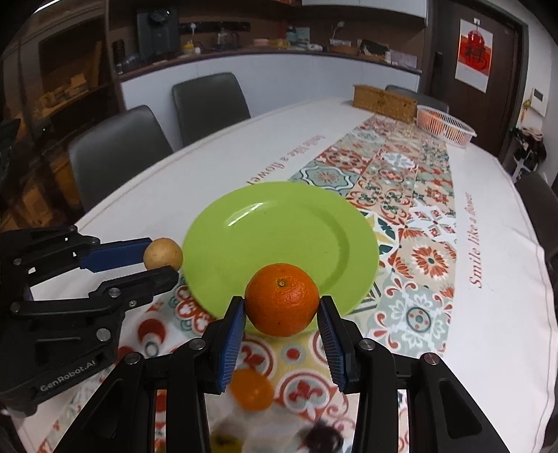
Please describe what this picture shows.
A black robotic gripper holds an orange fruit above a dining table set with a round plate and a patterned runner, with chairs around it.
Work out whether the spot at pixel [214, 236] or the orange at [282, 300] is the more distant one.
In this photo, of the spot at pixel [214, 236] and the orange at [282, 300], the more distant one is the spot at pixel [214, 236].
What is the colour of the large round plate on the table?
Light green
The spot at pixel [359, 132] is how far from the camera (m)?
From where the picture was taken, the spot at pixel [359, 132] is about 0.564 m away.
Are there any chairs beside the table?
Yes, there are.
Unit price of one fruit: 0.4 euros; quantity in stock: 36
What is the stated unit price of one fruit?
0.4 euros
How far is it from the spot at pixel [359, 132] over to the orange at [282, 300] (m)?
The spot at pixel [359, 132] and the orange at [282, 300] are 0.595 m apart.
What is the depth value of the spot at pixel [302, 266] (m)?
From the viewpoint of this photo, the spot at pixel [302, 266] is 0.237 m away.
